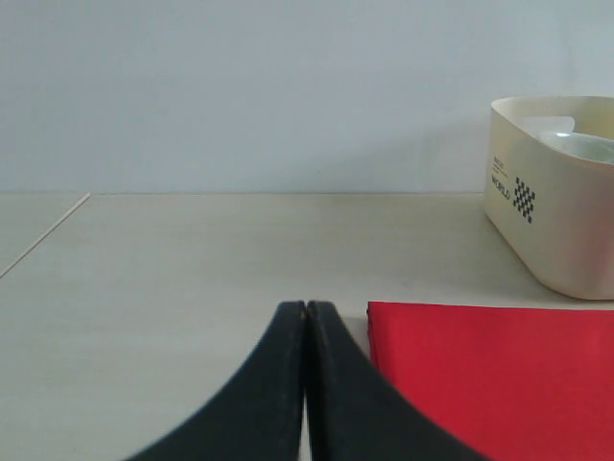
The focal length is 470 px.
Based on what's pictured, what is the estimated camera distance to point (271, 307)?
0.44m

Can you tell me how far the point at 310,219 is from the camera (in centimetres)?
62.8

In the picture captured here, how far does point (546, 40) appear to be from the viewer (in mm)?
589

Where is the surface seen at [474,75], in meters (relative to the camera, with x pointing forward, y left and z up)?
(0.613, -0.218, 0.172)

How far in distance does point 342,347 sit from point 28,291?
49.8 cm

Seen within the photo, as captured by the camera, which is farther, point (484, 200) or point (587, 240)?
point (484, 200)

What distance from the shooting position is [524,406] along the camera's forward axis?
33.1 cm

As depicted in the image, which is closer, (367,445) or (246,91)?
(367,445)

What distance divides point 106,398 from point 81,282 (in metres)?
0.17

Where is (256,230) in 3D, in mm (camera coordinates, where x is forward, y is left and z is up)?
(602, 62, -27)

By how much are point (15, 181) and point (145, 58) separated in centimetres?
29.1

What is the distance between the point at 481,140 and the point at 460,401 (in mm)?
414

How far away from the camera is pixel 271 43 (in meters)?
0.61

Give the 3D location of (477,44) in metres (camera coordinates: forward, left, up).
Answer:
(0.596, -0.215, 0.206)

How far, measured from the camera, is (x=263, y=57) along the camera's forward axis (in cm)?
61.9

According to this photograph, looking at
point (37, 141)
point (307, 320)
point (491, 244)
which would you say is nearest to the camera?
point (307, 320)

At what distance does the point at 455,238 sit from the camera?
0.57 metres

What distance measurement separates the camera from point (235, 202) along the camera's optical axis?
0.68m

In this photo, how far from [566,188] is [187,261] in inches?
15.27

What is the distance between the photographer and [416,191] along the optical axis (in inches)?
27.25

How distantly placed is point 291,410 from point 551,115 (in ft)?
2.02

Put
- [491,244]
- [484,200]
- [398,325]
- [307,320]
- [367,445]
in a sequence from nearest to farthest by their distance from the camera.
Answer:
[367,445], [307,320], [398,325], [491,244], [484,200]

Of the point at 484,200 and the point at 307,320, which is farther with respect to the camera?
the point at 484,200
